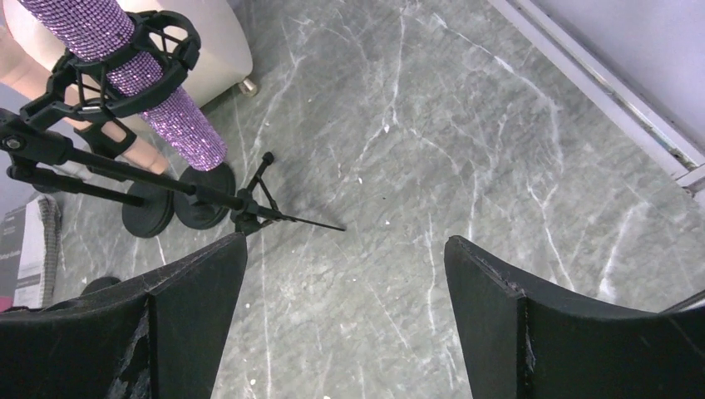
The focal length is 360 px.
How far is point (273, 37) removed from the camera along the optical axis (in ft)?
1.92

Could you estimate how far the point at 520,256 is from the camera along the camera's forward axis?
1.222 ft

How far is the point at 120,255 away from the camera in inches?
23.87

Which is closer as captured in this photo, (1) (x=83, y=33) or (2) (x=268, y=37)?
(1) (x=83, y=33)

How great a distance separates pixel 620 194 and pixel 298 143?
38.9 cm

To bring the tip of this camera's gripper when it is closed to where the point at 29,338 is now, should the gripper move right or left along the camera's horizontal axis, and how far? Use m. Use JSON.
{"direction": "left", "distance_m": 0.043}

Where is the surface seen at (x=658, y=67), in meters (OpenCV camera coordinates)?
(0.297, -0.129, 0.354)

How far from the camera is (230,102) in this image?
0.59m

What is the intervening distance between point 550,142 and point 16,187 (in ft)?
3.20

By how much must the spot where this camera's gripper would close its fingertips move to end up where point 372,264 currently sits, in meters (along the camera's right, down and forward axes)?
(0.022, 0.061, 0.282)

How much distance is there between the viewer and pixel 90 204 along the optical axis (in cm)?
67.2

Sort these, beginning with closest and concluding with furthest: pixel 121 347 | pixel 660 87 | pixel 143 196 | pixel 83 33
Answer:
pixel 121 347
pixel 83 33
pixel 660 87
pixel 143 196

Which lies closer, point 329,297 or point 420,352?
point 420,352

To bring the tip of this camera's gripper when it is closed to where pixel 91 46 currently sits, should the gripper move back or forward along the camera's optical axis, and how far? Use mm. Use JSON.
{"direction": "forward", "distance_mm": 63}

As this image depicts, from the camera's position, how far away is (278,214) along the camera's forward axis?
0.45 meters

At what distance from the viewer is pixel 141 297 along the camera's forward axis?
83mm

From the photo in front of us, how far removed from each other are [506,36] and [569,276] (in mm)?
285

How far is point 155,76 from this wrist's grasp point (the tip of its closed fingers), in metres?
0.19

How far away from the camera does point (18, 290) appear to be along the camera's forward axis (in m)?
0.68

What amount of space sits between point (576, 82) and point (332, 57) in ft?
1.05

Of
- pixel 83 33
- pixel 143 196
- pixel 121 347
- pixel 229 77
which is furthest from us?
pixel 143 196

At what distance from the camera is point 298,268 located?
469 mm

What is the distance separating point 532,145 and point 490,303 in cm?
34.4

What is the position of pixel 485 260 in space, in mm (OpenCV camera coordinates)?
(39, 19, 110)

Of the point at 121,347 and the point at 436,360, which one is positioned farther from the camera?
the point at 436,360

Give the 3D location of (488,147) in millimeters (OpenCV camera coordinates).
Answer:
(147, -57, 410)

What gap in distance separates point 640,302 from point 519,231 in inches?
4.70
